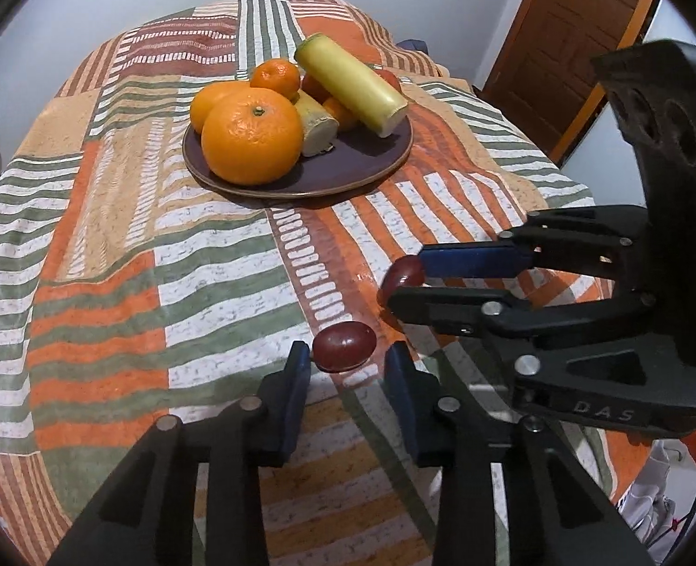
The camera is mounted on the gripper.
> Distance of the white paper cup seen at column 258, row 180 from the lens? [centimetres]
Not in frame
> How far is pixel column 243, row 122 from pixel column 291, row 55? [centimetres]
28.9 cm
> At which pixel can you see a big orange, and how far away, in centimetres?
column 252, row 135, 13.6 cm
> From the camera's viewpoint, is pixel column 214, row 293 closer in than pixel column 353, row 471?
No
